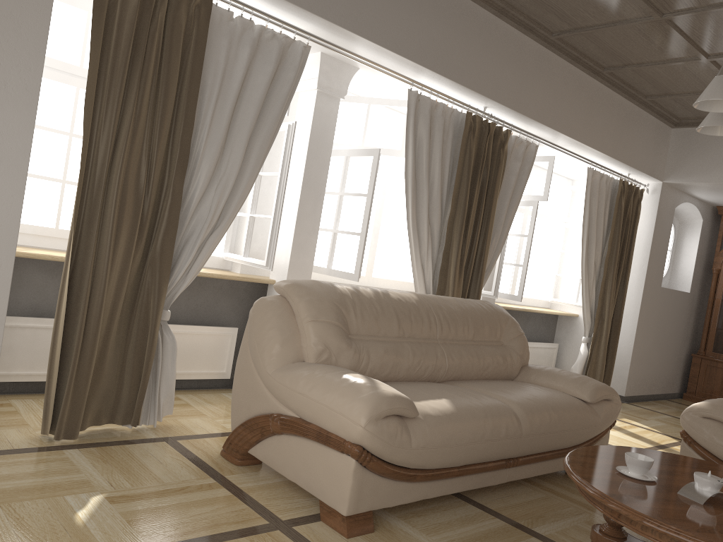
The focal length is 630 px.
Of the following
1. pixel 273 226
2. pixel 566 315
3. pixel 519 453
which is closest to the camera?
pixel 519 453

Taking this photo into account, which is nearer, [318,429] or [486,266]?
[318,429]

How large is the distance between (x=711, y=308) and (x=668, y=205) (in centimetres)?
156

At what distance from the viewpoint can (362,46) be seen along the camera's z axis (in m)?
3.77

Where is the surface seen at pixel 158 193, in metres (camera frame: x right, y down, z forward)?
(-1.01, -0.39, 3.12)

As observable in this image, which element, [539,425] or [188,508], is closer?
[188,508]

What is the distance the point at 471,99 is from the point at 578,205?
309cm

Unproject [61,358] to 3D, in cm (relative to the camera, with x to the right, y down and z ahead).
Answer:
(-138, 40, 287)

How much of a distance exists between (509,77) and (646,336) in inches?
139

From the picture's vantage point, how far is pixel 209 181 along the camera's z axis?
129 inches

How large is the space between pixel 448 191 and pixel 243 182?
5.56 ft

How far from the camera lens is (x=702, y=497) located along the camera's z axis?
7.30 ft

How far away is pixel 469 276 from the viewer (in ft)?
15.5

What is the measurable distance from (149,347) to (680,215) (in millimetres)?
6436

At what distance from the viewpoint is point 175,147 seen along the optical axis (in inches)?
122

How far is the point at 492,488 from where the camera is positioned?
319 cm

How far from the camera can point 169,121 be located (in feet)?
9.96

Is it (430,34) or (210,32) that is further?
(430,34)

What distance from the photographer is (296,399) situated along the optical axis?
262 cm

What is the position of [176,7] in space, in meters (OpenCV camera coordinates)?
(-0.88, -1.26, 2.98)

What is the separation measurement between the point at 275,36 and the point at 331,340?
1.72 m

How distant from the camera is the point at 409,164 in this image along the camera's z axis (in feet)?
13.9

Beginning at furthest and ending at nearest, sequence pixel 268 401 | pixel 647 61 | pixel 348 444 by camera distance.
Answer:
pixel 647 61
pixel 268 401
pixel 348 444
